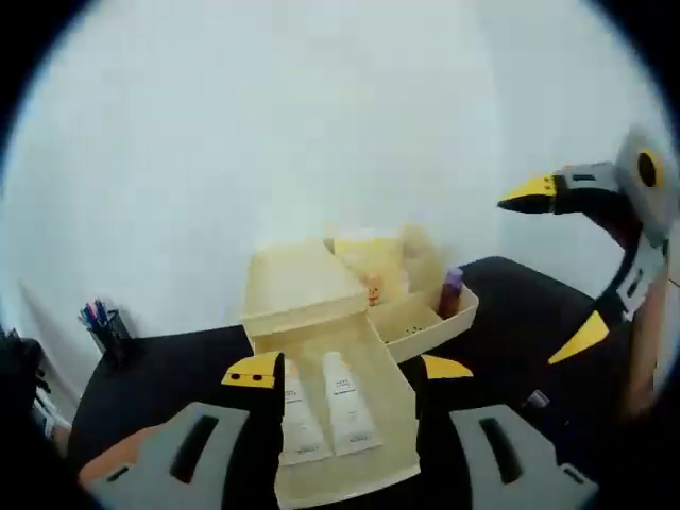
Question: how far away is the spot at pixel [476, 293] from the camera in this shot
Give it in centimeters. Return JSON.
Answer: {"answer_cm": 45.3}

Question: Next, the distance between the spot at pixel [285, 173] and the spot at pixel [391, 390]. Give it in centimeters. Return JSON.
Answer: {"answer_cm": 35.4}

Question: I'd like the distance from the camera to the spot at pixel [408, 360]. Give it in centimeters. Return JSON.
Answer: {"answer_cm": 30.7}

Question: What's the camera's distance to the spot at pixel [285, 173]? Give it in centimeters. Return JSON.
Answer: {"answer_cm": 36.0}

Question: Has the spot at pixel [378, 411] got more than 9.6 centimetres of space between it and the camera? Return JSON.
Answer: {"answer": true}

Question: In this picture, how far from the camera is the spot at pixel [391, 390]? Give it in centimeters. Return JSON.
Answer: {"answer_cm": 18.9}

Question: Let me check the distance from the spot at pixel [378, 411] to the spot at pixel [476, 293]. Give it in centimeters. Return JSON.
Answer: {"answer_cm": 39.0}

